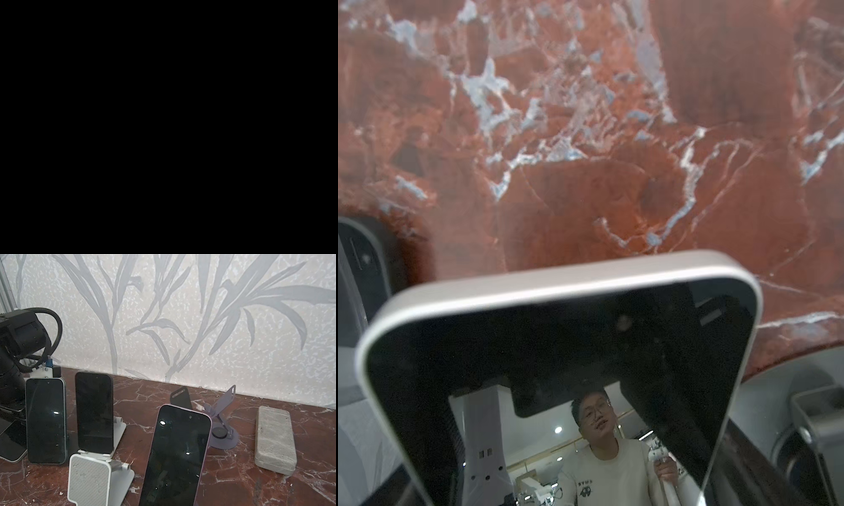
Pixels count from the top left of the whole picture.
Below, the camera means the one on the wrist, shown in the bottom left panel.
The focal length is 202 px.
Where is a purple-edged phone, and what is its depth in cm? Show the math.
Location: (174, 470)
Edge pixels: (147, 464), (200, 476)
Size in pixels = √((200 - 147)² + (476 - 464)²) = 54 px
True size ≈ 6.9 cm
Depth = focal length × true size / size in pixels = 202 × 6.9 / 54 = 25.8 cm
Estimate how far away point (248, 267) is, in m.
0.49
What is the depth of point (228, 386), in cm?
64.7
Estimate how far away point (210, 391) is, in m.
0.61
